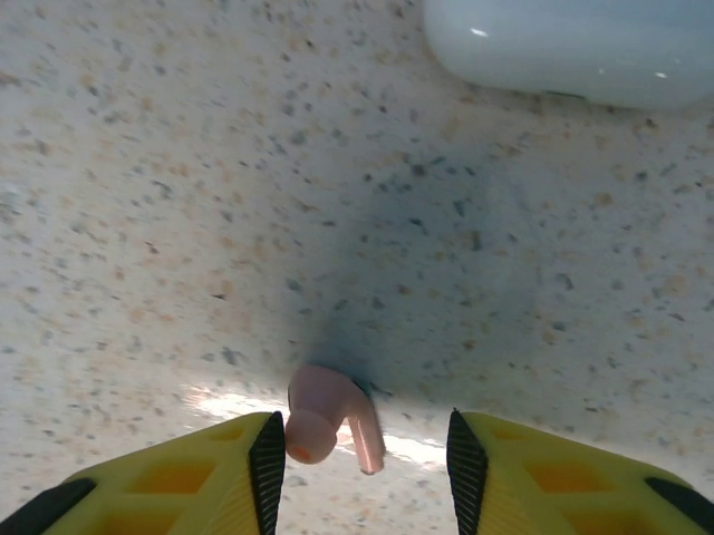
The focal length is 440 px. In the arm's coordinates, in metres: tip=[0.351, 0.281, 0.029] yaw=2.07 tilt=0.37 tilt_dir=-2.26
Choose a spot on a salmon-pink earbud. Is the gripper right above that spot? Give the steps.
Salmon-pink earbud: pixel (324, 415)
Spot straight below the gripper: (373, 402)
Offset right in the image ~ -0.011 m
Offset up in the image ~ 0.001 m
Image right, in the arm's axes = (cos(yaw), sin(yaw)) = (cos(2.07), sin(2.07)) = (-0.479, 0.878)
Image up, in the arm's axes = (-sin(yaw), cos(yaw)) = (-0.878, -0.479)
Move = offset right * image right + offset up * image up = -0.011 * (-0.479, 0.878) + 0.001 * (-0.878, -0.479) = (0.004, -0.010) m
Goal = tip + move = (0.351, 0.281) + (0.004, -0.010) = (0.355, 0.271) m
Length of the move = sqrt(0.004**2 + (-0.010)**2) = 0.011 m
Lined up (within 0.02 m)? 0.011 < 0.02, so yes
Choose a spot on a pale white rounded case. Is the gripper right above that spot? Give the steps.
Pale white rounded case: pixel (569, 50)
Spot straight below the gripper: (373, 402)
Offset right in the image ~ 0.036 m
Offset up in the image ~ 0.075 m
Image right, in the arm's axes = (cos(yaw), sin(yaw)) = (cos(2.07), sin(2.07)) = (-0.479, 0.878)
Image up, in the arm's axes = (-sin(yaw), cos(yaw)) = (-0.878, -0.479)
Move = offset right * image right + offset up * image up = 0.036 * (-0.479, 0.878) + 0.075 * (-0.878, -0.479) = (-0.083, -0.004) m
Goal = tip + move = (0.351, 0.281) + (-0.083, -0.004) = (0.268, 0.277) m
Length of the move = sqrt((-0.083)**2 + (-0.004)**2) = 0.083 m
Lined up (within 0.02 m)? 0.083 >= 0.02, so no
